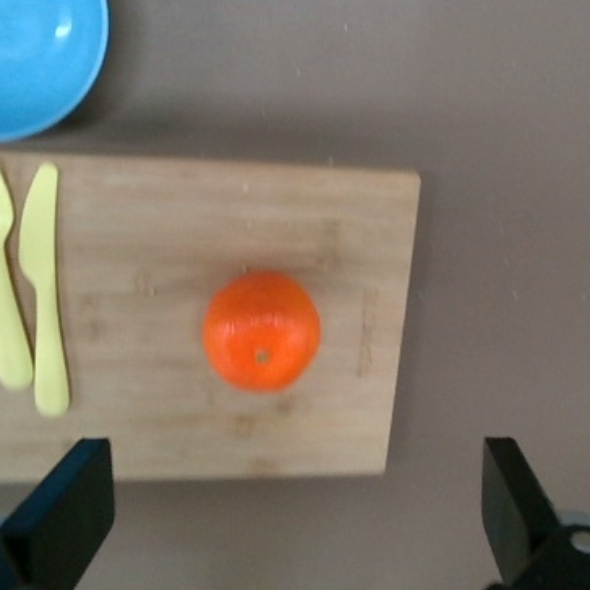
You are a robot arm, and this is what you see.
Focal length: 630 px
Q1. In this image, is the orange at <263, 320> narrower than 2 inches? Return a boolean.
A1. false

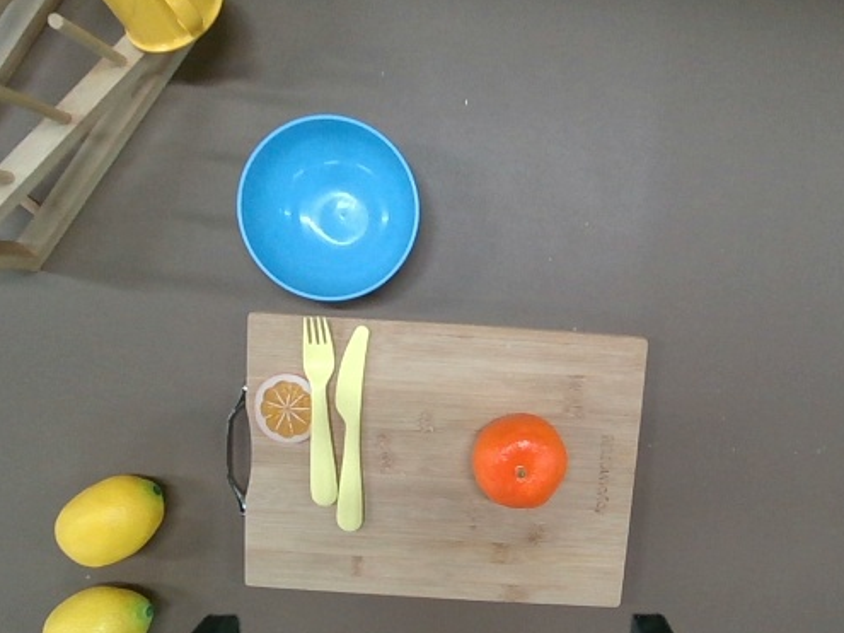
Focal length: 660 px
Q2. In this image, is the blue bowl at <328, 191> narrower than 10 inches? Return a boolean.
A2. true

